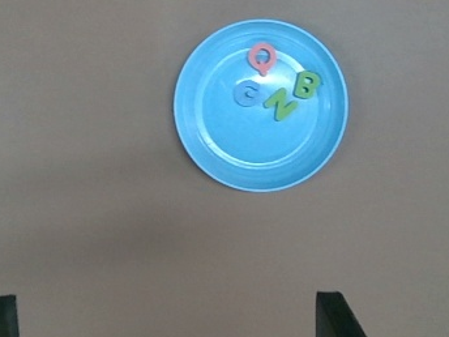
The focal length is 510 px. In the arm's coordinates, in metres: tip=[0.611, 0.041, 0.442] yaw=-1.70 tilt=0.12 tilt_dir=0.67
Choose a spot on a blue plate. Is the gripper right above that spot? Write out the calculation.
Blue plate: at (238, 150)
Spot straight below the gripper: (219, 156)
Offset right in the image ≈ 0.022 m
Offset up in the image ≈ 0.006 m
Image right, in the arm's axes = (cos(yaw), sin(yaw)) = (cos(-1.70), sin(-1.70)) = (-0.129, -0.992)
Image up, in the arm's axes = (-sin(yaw), cos(yaw)) = (0.992, -0.129)
Move = offset right × image right + offset up × image up = 0.022 × (-0.129, -0.992) + 0.006 × (0.992, -0.129) = (0.003, -0.023) m
Goal = tip + move = (0.611, 0.041) + (0.003, -0.023) = (0.614, 0.018) m
Distance to move = √(0.003² + (-0.023)²) = 0.023 m
Lined up (within 0.02 m)? 0.023 ≥ 0.02, so no
